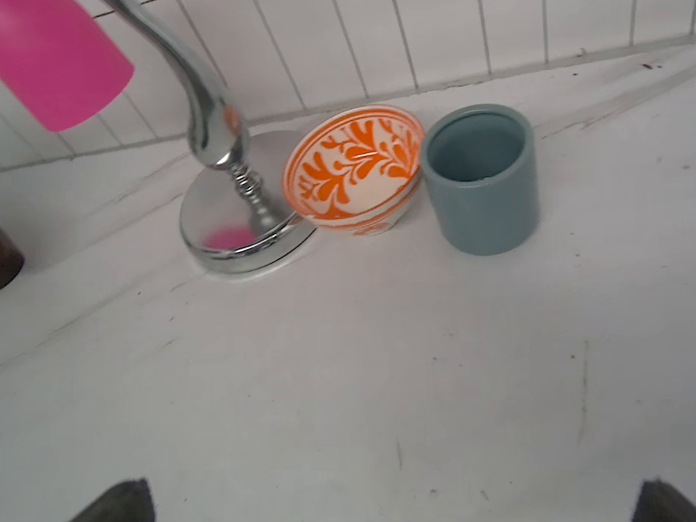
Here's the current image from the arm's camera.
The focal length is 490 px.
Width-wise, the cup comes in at 6.9 cm.
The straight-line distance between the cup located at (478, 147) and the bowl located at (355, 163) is 11.6 cm.
